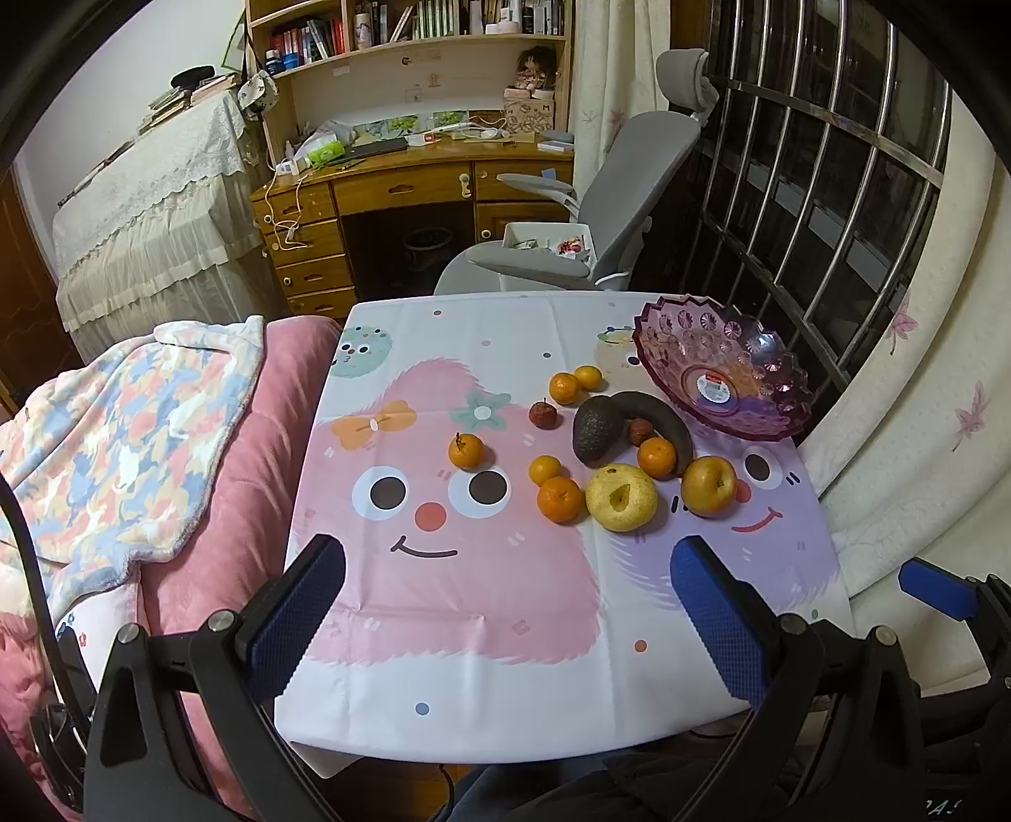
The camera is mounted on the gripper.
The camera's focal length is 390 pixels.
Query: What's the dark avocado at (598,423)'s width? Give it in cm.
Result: Side to side, the width of the dark avocado at (598,423) is about 7.2 cm.
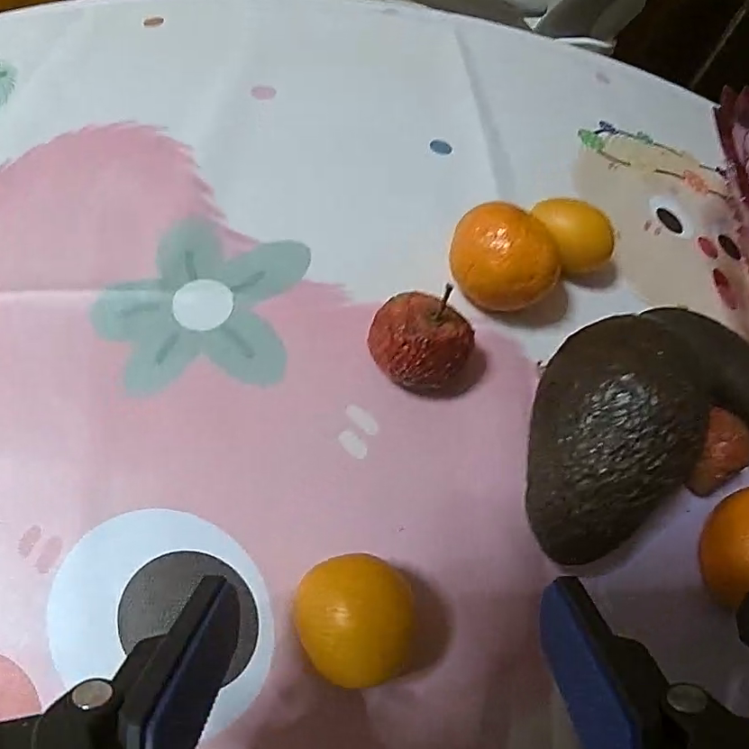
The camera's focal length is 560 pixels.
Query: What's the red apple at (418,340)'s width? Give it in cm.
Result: Side to side, the width of the red apple at (418,340) is about 3.0 cm.
